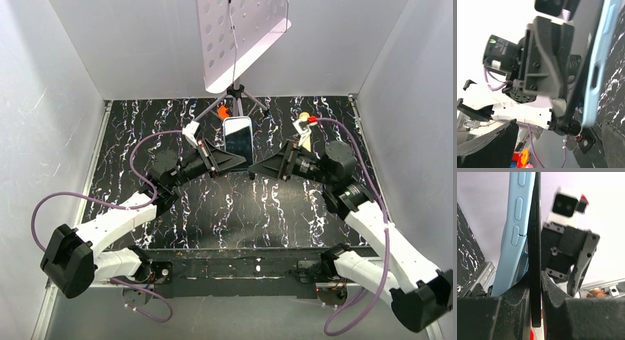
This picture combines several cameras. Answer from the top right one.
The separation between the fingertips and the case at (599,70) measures 5.8 cm.
